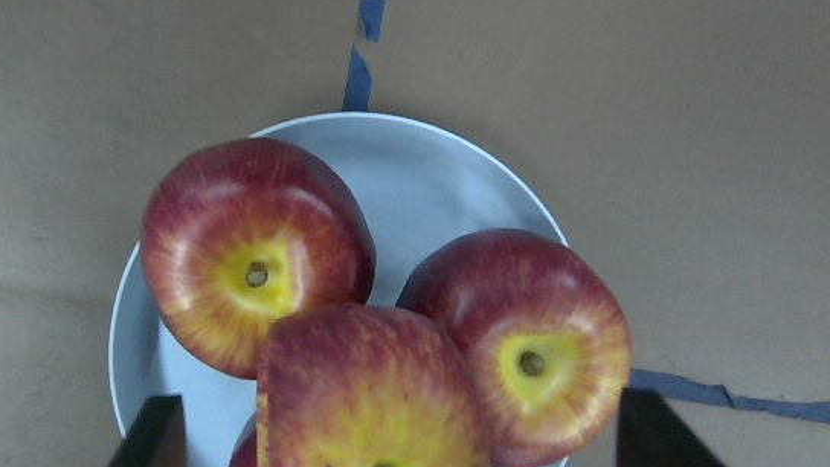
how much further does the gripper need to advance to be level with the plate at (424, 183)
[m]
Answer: 0.121 meters
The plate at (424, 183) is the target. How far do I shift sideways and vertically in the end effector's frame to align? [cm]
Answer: Right: 1.8 centimeters, up: 3.4 centimeters
